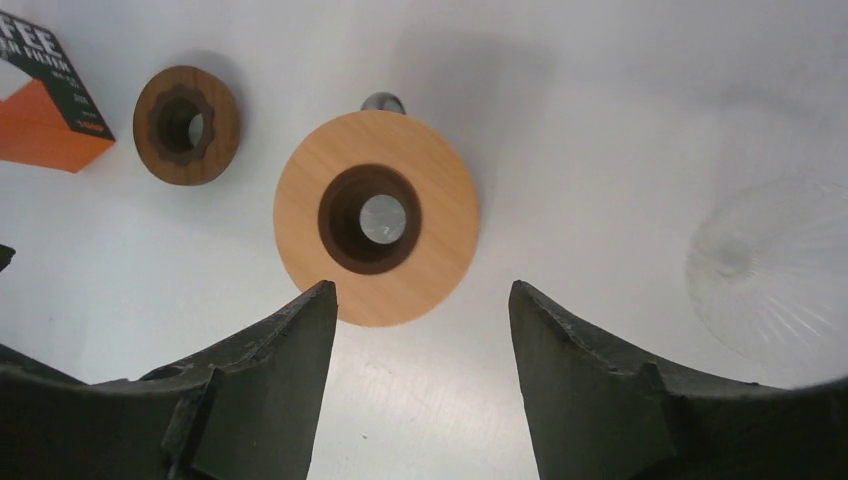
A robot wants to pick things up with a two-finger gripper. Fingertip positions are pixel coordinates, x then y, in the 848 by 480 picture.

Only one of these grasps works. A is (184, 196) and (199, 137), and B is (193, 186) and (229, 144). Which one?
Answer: A

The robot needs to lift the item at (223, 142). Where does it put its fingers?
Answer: [[198, 130], [210, 61]]

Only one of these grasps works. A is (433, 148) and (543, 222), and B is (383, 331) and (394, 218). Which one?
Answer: B

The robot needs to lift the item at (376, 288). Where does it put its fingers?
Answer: [[383, 102], [388, 221]]

